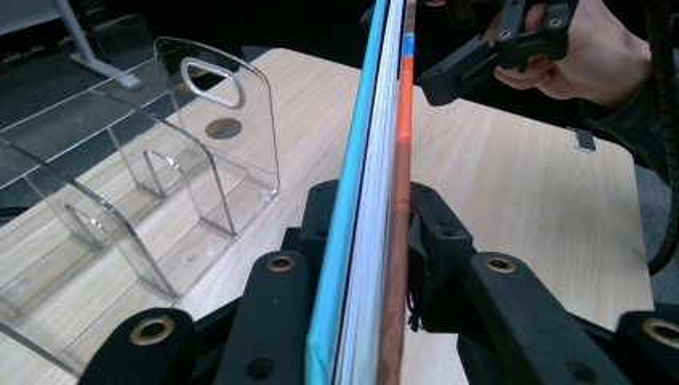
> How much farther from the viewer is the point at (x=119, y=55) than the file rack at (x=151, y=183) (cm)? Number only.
151.3
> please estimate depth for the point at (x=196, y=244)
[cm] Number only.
34.5
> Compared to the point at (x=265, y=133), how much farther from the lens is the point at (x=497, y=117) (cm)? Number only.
16.9
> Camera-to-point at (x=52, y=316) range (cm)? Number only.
29.0
